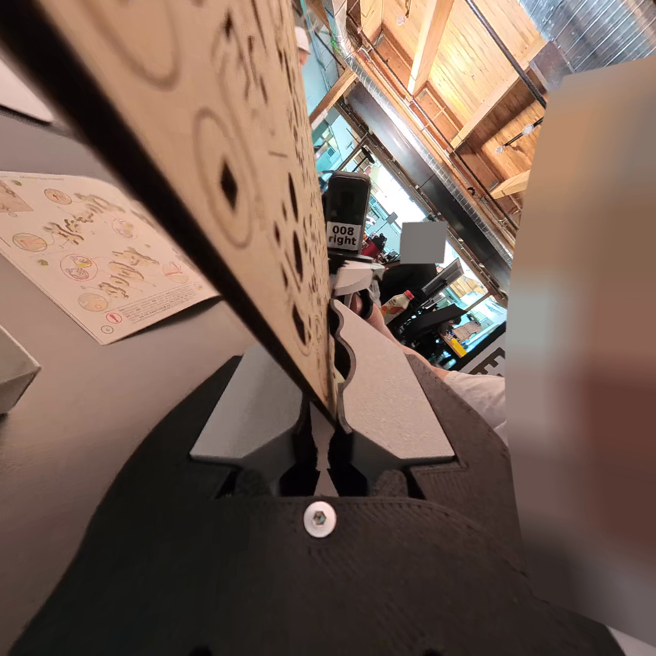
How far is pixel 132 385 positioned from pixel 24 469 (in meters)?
0.061

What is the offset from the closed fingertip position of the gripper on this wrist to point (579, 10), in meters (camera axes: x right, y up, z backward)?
(1.511, 1.895, -1.502)

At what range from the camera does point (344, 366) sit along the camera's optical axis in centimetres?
10.4

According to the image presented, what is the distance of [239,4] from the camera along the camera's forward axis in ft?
0.144

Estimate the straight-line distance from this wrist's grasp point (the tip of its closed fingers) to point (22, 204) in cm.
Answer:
21.9

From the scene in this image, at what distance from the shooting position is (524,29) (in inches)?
117.96

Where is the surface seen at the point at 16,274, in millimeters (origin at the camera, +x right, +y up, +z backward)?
(-181, 31, -160)

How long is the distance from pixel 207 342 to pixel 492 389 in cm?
40.6

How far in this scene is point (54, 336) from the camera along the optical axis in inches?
6.04

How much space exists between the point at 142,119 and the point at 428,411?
0.079 m

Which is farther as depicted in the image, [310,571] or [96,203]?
[96,203]

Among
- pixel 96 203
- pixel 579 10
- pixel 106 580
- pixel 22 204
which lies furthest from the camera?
pixel 579 10

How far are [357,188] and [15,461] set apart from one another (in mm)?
308

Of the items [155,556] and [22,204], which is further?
[22,204]

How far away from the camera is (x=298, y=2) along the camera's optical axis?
15.472ft

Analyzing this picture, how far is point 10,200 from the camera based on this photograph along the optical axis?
0.594 feet

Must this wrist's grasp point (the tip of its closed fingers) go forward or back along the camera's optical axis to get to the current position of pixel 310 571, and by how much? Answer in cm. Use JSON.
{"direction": "back", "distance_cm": 10.9}

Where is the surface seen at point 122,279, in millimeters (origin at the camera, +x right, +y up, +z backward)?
(-154, 36, -206)

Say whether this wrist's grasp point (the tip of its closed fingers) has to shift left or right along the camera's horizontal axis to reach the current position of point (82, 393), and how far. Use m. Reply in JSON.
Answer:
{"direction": "left", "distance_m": 0.130}

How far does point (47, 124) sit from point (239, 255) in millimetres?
414

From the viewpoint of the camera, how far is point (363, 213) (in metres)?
0.300

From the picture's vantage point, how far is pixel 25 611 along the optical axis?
0.092 m

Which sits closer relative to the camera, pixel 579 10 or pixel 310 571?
pixel 310 571

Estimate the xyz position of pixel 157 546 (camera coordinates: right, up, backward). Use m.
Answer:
(-0.029, -0.037, -0.047)

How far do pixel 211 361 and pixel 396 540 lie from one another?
0.710ft

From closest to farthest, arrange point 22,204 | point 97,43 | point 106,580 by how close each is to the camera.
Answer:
point 97,43 < point 106,580 < point 22,204

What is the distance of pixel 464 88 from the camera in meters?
4.440
